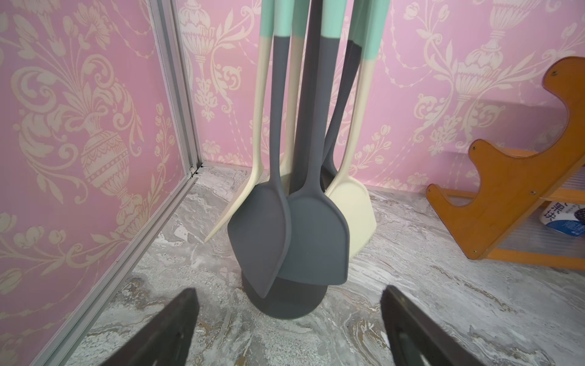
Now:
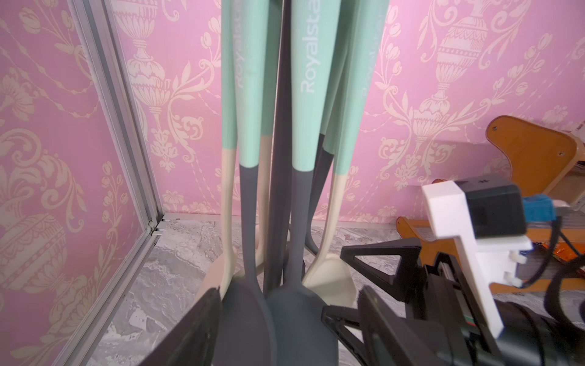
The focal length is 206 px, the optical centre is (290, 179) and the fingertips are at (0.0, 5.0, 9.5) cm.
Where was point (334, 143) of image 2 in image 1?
[363, 35]
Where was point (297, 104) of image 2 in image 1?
out of view
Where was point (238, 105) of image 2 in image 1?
out of view
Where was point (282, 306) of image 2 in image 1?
[301, 207]
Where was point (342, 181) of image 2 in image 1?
[369, 67]
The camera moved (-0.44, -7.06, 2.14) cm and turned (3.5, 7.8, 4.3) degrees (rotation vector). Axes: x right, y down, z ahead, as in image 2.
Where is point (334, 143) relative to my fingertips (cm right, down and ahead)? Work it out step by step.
Match in image 1: (363, 35)
Lens distortion: small
With the camera's turn undone = (363, 35) rotated by (-3.5, -7.8, -4.3) degrees = (321, 54)
Shift in y = 54 - 143 = -89 px
Pixels from centre = 54 - 179 = -125 px
Depth = (focal length × move down - pixels from centre × move ahead) / shift = (206 × (-7.06) - (-125) × 2.14) / (-89) = (-1454.36 - (-267.5)) / (-89) = -1186.86 / (-89) = 13.3 cm
Right of the camera = (x - centre x) × depth / focal length = (334 - 290) × 13.3 / 206 = 2.8 cm
Down from the camera = (y - centre y) × depth / focal length = (143 - 179) × 13.3 / 206 = -2.3 cm
From the fingertips = (right, down, depth) - fingertips = (2.8, -2.3, 13.3) - (0.0, 5.0, 9.5) = (2.8, -7.3, 3.8) cm
If I closed now, would that point be between the fingertips? no
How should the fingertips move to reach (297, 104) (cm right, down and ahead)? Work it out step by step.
Match in image 1: out of view, so can't triangulate
Estimated depth ≈ 9.5 cm
Right of the camera ≈ 0.3 cm
Down from the camera ≈ -3.2 cm
From the fingertips = (right, down, depth) - fingertips = (0.3, -3.2, 9.5) - (0.0, 5.0, 9.5) = (0.3, -8.2, 0.0) cm
If I closed now, would that point be between the fingertips? no
